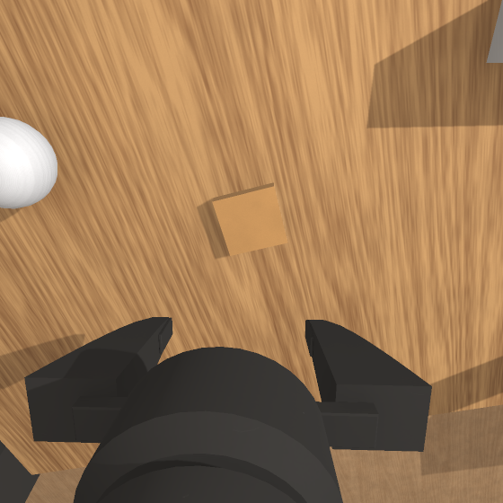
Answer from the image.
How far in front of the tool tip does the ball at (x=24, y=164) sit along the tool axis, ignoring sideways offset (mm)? ~55 millimetres
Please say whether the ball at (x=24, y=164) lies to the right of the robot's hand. No
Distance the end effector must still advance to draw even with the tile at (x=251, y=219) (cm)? ~10.5 centimetres
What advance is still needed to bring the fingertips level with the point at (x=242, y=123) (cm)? ~9.6 centimetres
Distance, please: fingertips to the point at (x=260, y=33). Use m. ~0.175 metres
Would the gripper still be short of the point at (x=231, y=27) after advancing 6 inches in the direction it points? No
